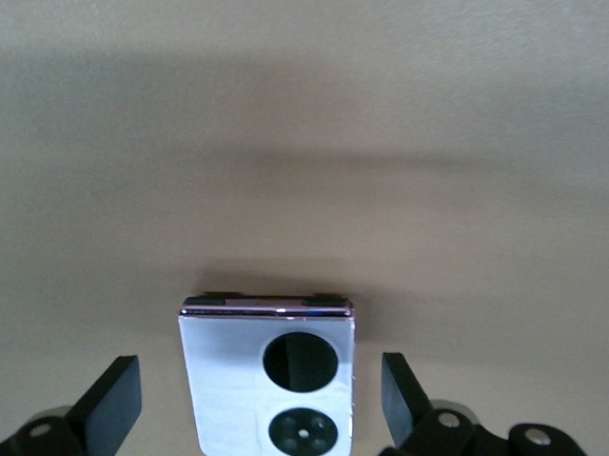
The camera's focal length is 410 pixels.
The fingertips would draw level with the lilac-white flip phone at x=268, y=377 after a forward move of 1.0 centimetres.
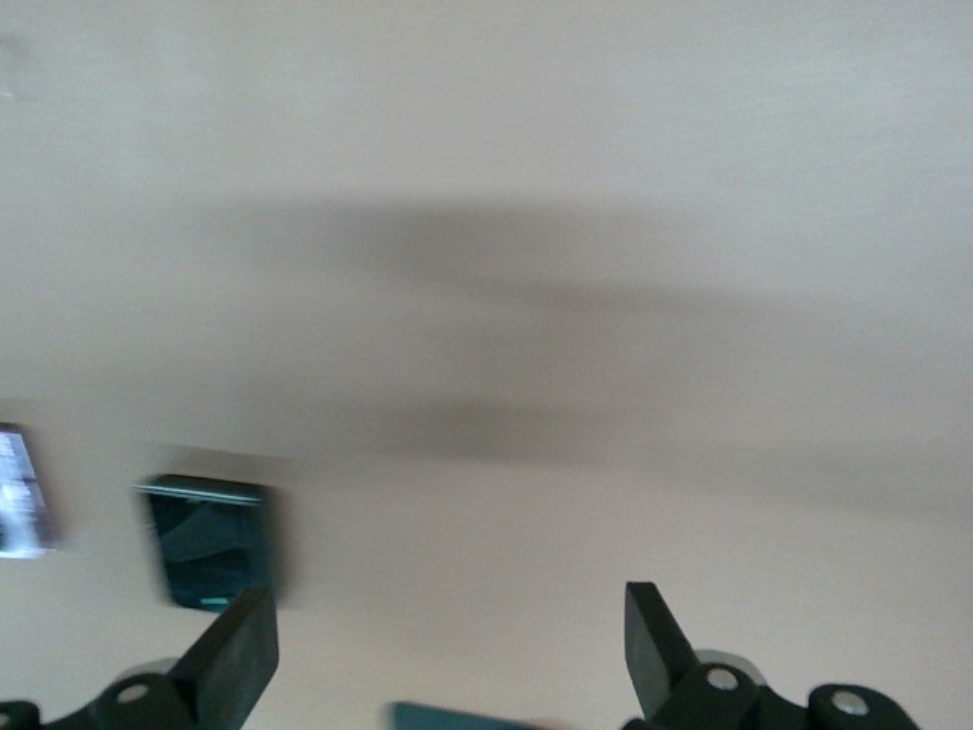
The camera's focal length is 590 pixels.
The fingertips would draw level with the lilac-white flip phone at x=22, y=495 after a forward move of 19.2 centimetres.
